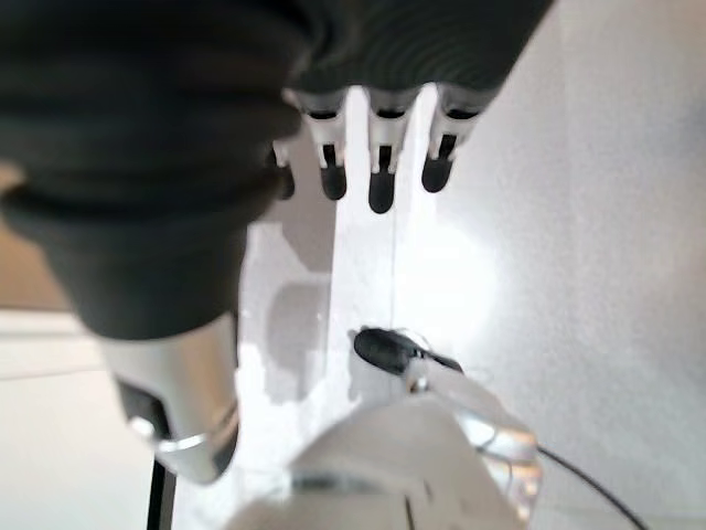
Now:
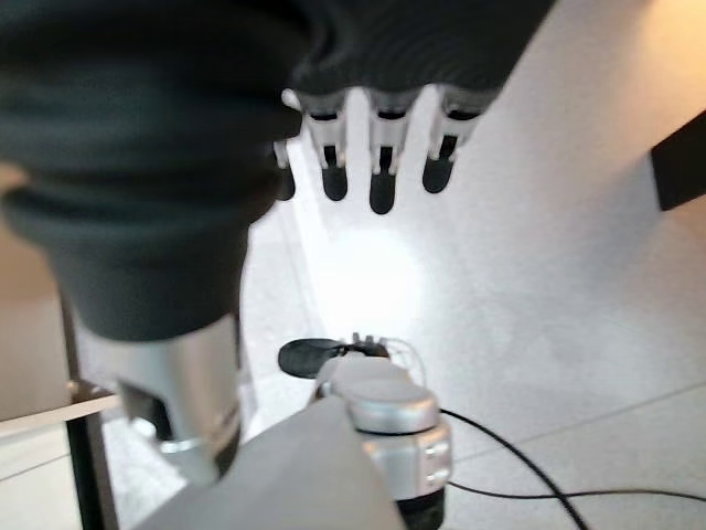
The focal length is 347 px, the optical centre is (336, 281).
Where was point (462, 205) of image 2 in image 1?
[601, 256]
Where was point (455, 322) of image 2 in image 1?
[548, 373]
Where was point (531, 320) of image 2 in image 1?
[635, 401]
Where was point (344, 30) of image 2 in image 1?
on the gripper
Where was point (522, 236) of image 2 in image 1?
[659, 310]
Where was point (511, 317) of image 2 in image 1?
[614, 390]
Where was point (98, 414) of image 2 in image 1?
hidden
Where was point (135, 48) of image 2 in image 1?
on the gripper
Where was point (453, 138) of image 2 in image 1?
on the gripper
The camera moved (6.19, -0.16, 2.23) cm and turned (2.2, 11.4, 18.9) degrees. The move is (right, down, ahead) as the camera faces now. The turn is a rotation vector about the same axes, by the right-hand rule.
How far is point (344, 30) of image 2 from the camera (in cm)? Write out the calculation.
Match in image 1: it moves with the camera, so can't triangulate
Depth ~ 6.0 cm
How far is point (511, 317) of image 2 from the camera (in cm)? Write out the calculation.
Match in image 1: (614, 390)
Lens distortion: small
With the camera's turn undone = (614, 390) rotated by (-2.2, -11.4, -18.9) degrees = (536, 315)
Disparity in x = 536 - 511 = 25 px
Pixels from centre = 536 - 336 = 200 px
Depth = (focal length * move right - pixels from centre * move ahead) / disparity = (347 * 6.19 - 200 * 2.23) / 25 = (2147.93 - 446) / 25 = 1701.93 / 25 = 68.1 cm
